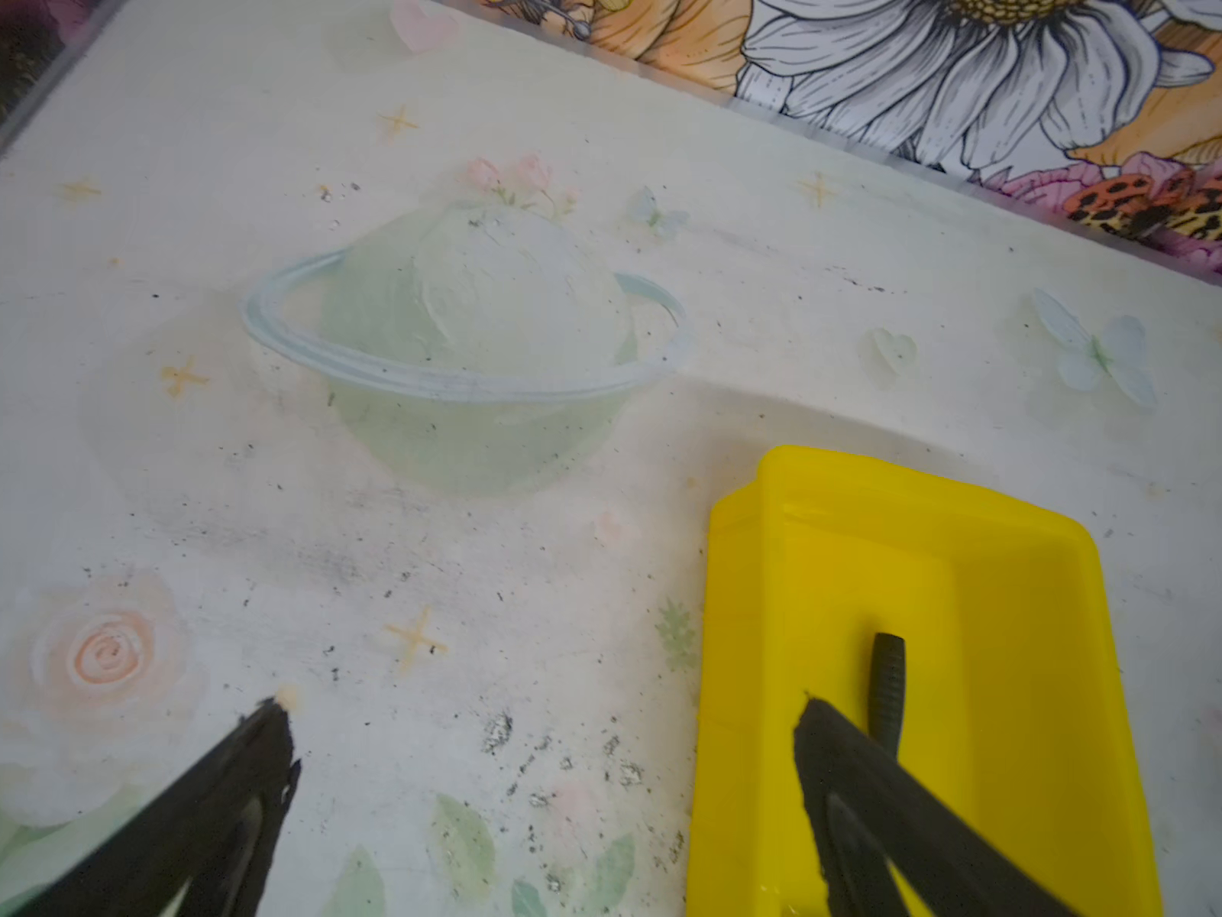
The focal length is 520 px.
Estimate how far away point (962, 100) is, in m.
0.420
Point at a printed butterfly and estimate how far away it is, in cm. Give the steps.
Position in the image: (644, 212)
Edge pixels: (631, 198), (680, 229)
Size in pixels = √((680 − 631)² + (229 − 198)²) = 58 px
Real size ≈ 4.1 cm
Depth = focal length × real size ÷ size in pixels = 520 × 4.1 ÷ 58 = 36.8 cm
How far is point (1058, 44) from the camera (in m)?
0.374
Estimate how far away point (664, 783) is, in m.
0.259
